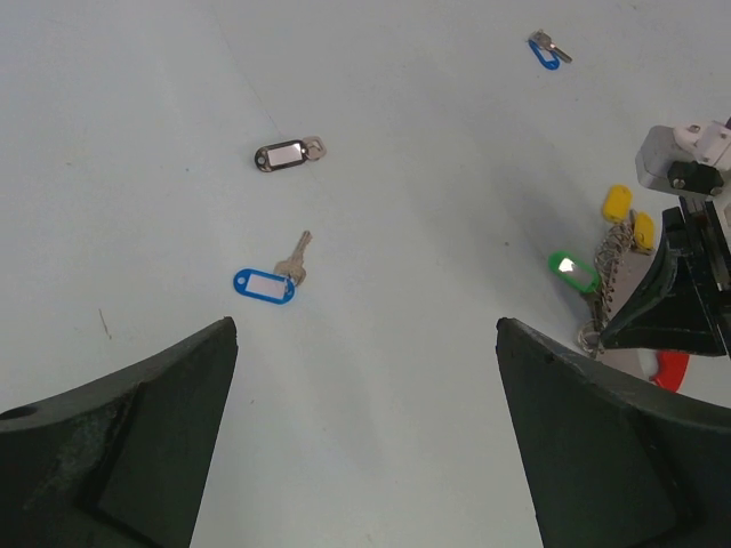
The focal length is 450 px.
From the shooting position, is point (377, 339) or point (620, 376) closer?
point (620, 376)

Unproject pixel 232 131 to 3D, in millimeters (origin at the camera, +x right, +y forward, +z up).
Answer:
(-124, 401, 132)

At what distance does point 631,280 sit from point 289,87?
1.222 ft

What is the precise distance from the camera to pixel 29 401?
0.979 ft

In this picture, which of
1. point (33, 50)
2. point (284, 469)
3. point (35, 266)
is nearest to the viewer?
point (284, 469)

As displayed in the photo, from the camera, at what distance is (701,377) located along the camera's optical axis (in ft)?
1.286

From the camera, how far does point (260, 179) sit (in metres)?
0.388

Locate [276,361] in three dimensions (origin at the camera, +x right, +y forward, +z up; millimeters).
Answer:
(-70, 336, -63)

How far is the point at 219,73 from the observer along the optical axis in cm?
42.1

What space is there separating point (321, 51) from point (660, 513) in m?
0.477

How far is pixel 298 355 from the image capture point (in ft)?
1.114

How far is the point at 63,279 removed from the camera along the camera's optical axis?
33.0cm

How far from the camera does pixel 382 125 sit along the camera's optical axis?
0.432 metres

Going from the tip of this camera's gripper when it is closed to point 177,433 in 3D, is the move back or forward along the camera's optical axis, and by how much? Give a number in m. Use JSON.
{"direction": "back", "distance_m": 0.045}

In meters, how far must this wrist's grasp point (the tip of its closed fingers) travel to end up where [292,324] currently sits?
0.207

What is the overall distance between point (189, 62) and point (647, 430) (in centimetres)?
47.1

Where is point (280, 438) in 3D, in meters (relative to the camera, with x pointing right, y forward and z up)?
(-0.063, 0.316, -0.115)

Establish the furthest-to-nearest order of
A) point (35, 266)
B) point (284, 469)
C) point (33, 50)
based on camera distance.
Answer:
point (33, 50) → point (35, 266) → point (284, 469)

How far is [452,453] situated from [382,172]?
247mm

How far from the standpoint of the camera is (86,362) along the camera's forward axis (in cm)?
31.3

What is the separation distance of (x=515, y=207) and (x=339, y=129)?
183mm

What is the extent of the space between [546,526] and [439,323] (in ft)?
0.854

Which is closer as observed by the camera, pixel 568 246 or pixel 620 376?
pixel 620 376

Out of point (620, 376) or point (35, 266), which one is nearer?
point (620, 376)

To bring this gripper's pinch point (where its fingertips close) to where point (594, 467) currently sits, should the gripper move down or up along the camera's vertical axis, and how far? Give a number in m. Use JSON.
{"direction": "down", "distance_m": 0.019}

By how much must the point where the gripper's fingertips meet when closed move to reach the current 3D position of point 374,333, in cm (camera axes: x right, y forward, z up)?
(0.6, 20.6, -2.7)

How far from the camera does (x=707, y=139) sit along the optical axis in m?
0.248
